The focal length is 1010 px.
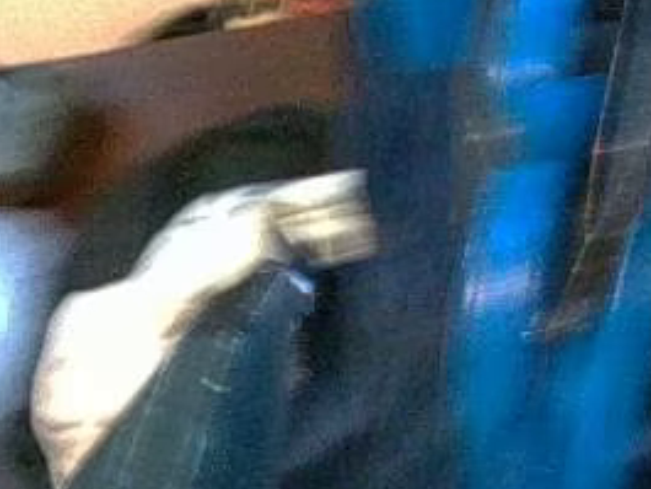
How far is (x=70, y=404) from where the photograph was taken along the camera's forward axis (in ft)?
1.541

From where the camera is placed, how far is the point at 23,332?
0.578 m

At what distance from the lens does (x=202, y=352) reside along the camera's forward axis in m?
0.093

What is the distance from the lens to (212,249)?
476 millimetres

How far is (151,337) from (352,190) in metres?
0.108

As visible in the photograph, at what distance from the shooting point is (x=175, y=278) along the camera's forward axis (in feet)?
1.557

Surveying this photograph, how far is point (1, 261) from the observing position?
61.4cm

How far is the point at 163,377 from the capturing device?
9.2 cm

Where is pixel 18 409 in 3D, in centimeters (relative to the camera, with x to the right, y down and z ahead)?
(-15.3, 8.2, 54.9)

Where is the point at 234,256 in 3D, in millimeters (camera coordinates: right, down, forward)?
(-39, 4, 459)

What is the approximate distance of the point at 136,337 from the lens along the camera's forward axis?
462 millimetres

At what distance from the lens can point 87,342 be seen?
18.78 inches

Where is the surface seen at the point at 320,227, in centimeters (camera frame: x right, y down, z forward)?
(-0.1, -0.8, 44.7)
